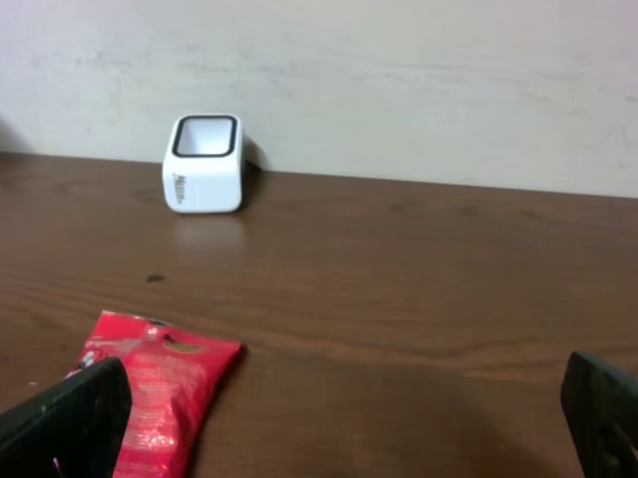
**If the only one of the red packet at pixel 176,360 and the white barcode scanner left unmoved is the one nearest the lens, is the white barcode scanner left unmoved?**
No

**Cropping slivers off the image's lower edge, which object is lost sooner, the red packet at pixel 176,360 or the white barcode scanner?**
The red packet

